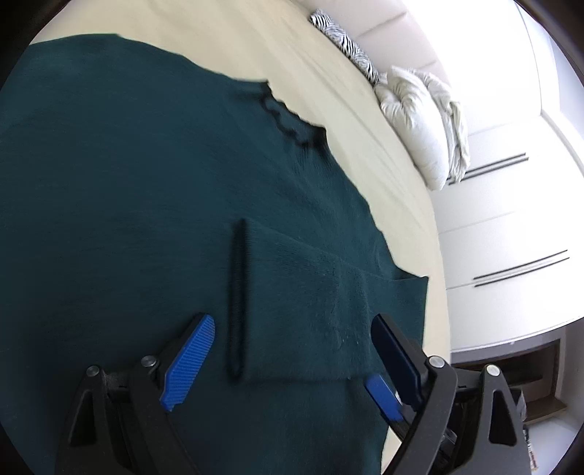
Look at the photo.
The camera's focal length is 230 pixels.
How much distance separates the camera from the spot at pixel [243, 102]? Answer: approx. 16.3 cm
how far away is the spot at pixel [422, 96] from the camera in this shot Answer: approx. 76.6 cm
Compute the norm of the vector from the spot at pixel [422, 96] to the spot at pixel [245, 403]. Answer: approx. 126.7 cm
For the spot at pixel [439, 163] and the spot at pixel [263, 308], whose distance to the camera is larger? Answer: the spot at pixel [439, 163]
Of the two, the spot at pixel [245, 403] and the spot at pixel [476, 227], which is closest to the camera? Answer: the spot at pixel [245, 403]
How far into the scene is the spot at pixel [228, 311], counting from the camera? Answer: approx. 12.0 cm
